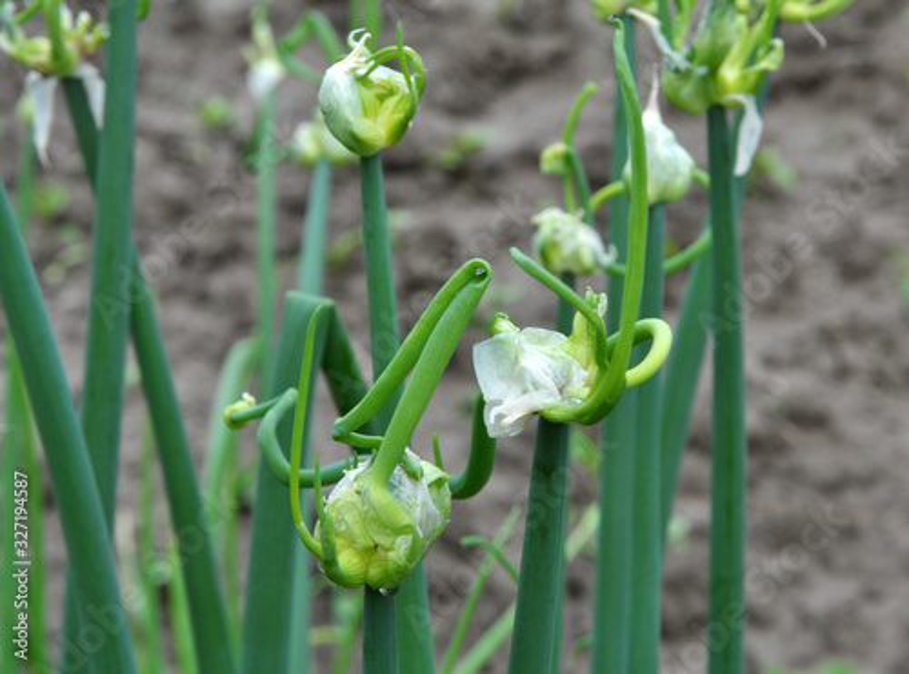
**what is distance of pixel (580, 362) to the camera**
383 mm.

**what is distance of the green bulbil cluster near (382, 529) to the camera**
372 mm.

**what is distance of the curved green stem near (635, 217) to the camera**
356 mm.

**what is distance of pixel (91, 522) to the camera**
491 mm.

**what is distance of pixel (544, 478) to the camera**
394 mm.

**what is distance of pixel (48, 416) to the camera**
481 mm.

